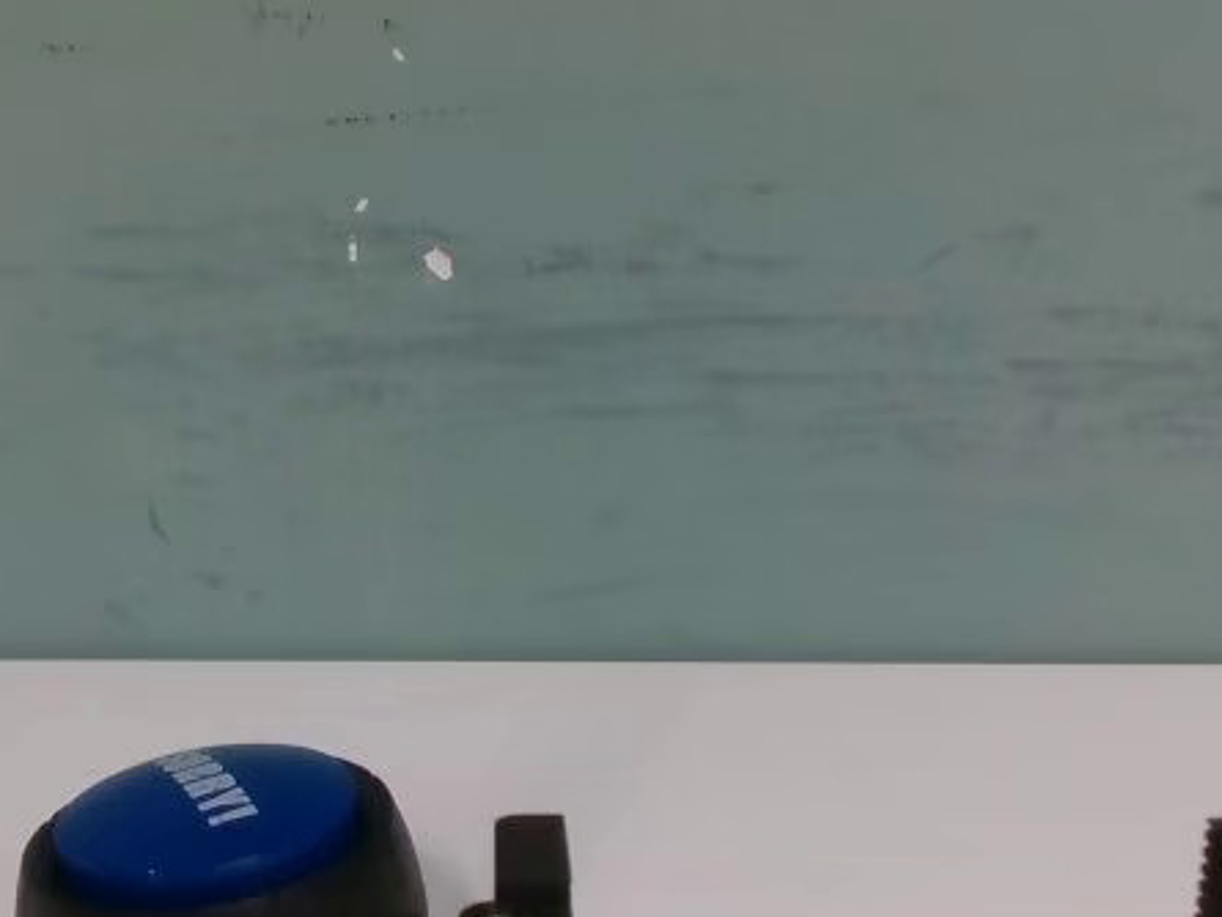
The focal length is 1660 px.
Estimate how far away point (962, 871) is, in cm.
36.8
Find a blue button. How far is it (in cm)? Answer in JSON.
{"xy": [210, 825], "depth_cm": 33.6}
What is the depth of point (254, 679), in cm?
52.8
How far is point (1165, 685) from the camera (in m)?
0.455
